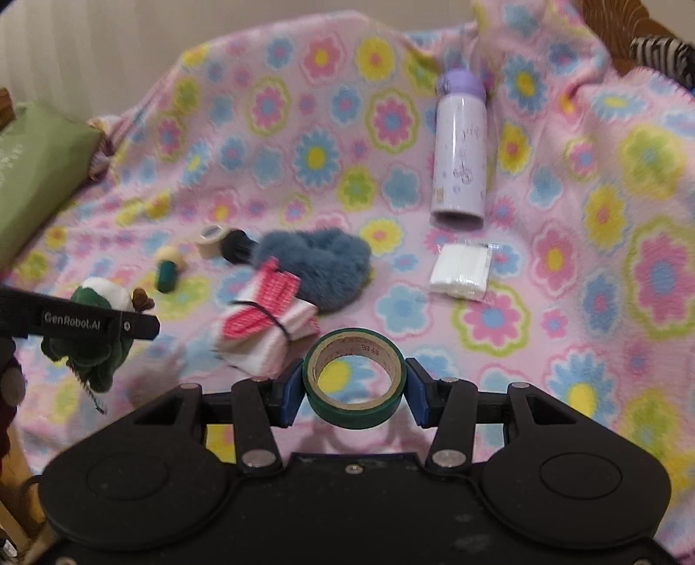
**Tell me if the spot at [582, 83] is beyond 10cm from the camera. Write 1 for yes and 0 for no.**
1

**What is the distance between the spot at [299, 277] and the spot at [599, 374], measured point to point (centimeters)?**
Approximately 24.2cm.

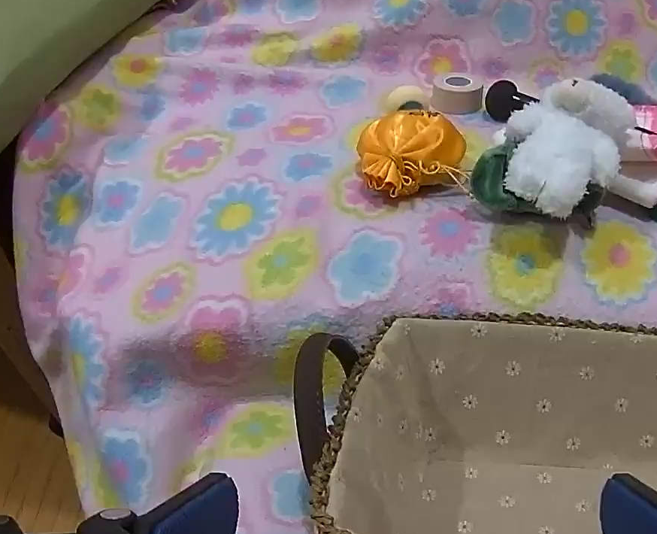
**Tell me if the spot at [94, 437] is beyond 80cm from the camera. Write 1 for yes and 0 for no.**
0

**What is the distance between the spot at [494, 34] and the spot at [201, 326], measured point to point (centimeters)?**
Approximately 42.7cm.

